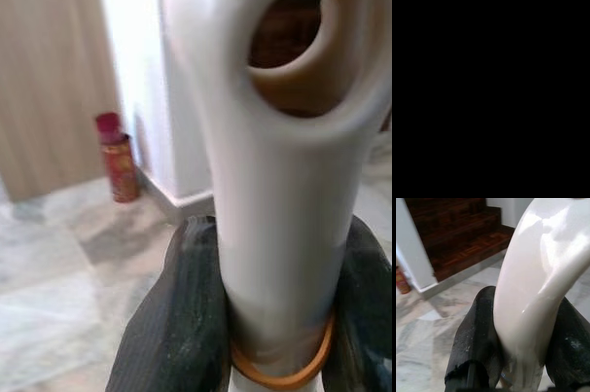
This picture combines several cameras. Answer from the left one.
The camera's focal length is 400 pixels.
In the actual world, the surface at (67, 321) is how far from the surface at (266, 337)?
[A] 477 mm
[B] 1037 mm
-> B
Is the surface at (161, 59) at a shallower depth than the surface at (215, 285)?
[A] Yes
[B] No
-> B
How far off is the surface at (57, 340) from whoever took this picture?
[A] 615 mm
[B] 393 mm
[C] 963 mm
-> C
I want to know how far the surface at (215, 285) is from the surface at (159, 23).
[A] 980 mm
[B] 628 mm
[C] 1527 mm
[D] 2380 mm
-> A
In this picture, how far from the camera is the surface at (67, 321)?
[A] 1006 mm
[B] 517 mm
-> A
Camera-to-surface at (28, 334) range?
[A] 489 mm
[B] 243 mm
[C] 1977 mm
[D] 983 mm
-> D
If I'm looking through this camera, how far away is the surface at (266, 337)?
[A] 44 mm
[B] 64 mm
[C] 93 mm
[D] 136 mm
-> B
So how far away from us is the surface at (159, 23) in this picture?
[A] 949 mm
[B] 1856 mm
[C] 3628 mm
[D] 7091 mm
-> A
